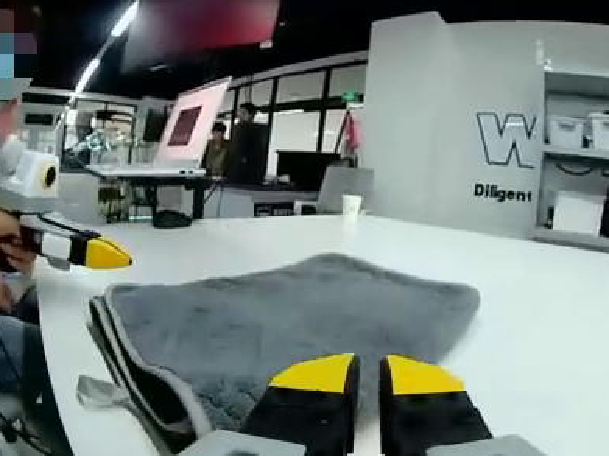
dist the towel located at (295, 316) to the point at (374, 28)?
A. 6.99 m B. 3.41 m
B.
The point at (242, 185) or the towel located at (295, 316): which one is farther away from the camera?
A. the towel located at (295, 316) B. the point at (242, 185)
B.
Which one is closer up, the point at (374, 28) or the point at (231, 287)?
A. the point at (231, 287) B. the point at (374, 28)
A.
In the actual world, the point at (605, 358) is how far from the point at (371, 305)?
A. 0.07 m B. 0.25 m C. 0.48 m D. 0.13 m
B.
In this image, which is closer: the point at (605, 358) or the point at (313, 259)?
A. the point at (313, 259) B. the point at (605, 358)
B.
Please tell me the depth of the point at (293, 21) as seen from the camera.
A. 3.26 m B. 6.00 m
A.
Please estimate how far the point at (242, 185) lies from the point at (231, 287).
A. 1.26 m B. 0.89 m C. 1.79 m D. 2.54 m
D.
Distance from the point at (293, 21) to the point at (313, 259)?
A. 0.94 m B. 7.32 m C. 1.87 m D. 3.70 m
D.
